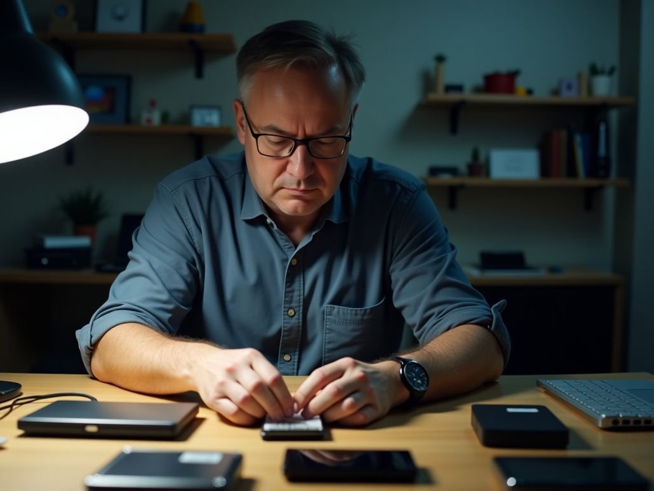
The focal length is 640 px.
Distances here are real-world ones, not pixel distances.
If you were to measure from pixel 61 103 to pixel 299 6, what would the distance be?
2675 mm

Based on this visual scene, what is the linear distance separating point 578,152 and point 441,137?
67 cm

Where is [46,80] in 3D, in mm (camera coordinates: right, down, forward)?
(-364, -215, 825)

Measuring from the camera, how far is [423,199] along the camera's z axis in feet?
4.91

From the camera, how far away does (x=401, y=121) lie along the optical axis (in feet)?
11.0

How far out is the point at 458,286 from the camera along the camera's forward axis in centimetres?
131

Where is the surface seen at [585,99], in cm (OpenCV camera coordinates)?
(124, -70, 313)

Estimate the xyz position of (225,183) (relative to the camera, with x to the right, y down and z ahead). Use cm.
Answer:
(-24, -14, 150)

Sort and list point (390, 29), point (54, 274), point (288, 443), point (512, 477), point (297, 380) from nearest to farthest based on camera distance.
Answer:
1. point (512, 477)
2. point (288, 443)
3. point (297, 380)
4. point (54, 274)
5. point (390, 29)

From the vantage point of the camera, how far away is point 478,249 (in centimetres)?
342

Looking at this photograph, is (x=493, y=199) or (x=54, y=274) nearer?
(x=54, y=274)

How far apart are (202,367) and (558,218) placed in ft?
9.50

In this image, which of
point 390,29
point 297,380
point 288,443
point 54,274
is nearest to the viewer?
point 288,443

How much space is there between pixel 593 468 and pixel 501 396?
1.27 feet

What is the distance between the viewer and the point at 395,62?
334cm

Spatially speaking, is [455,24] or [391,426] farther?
[455,24]

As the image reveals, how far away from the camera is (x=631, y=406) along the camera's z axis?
3.03ft

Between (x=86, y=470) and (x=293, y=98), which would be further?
(x=293, y=98)

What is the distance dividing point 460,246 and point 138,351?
2.58 m

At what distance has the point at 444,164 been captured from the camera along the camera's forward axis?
3.38m

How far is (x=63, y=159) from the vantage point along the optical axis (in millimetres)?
3307

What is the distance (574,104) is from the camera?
128 inches

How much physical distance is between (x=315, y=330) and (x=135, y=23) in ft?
7.65
